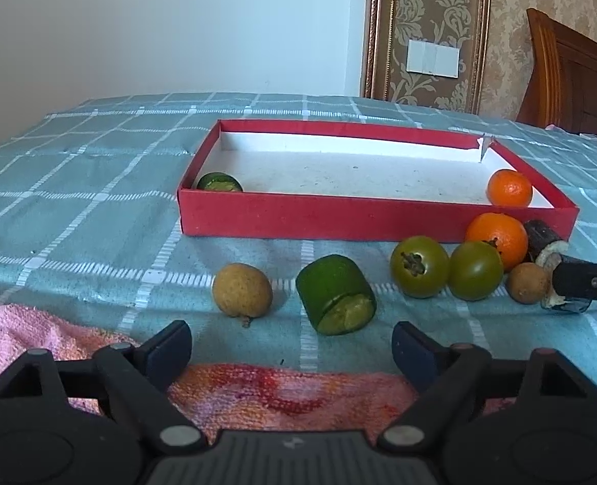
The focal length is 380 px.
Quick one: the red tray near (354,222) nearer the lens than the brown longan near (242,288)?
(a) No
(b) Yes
(a)
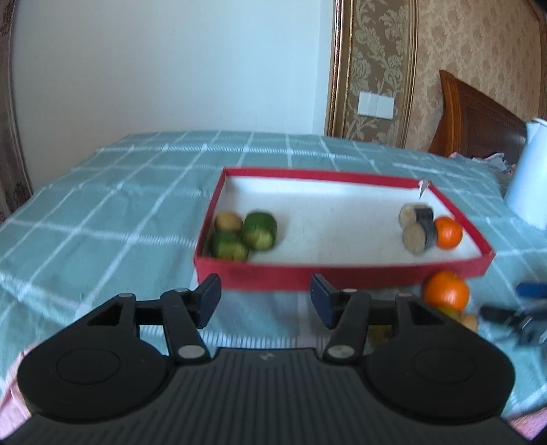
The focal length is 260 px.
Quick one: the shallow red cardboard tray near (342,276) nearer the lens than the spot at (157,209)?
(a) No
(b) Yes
(b)
